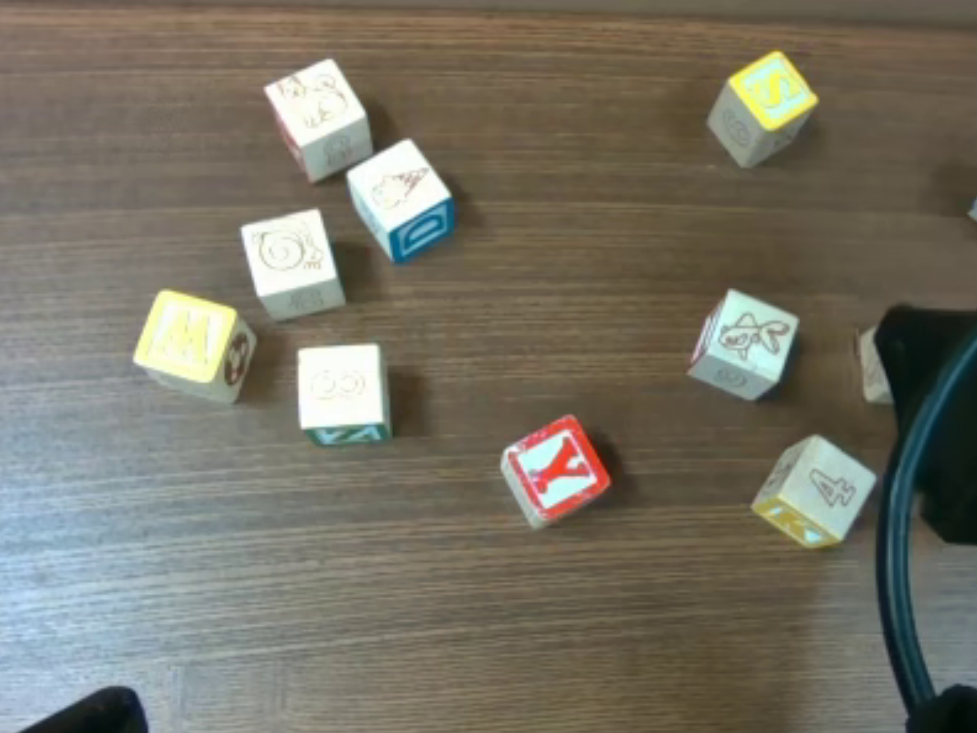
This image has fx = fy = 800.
**Question:** After the wrist spins the camera half a turn around its viewing axis, where would the pale wooden cube at (193, 344) be relative to the plain cube at (403, 198): left or right?
**Answer:** right

**Question:** Looking at this photo, which side of the plain cube at (403, 198) holds the red-marked cube at (551, 465), left or right?
**Answer:** right

**Question:** If this image were a map with north pointing down, which of the red-marked cube at (551, 465) or the plain cube at (403, 198) would lie further north?
**Answer:** the red-marked cube

**Question:** Would pulling the pale wooden cube at (193, 344) to the right bring it closer to the centre of the photo?
**Answer:** yes

